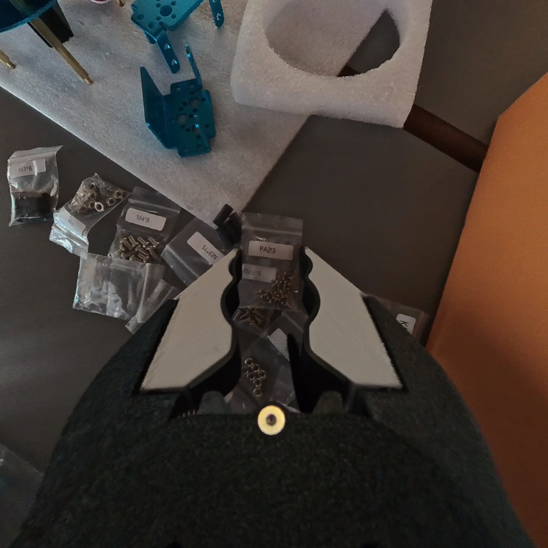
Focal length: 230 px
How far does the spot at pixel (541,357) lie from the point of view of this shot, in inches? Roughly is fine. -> 3 in
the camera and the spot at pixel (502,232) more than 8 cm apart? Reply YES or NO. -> YES
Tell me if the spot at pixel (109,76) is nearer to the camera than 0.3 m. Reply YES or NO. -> YES
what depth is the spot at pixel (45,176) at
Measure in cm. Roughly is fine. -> 17 cm
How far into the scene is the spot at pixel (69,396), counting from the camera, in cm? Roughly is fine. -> 15 cm
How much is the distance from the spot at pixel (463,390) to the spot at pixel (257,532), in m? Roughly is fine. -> 0.11 m
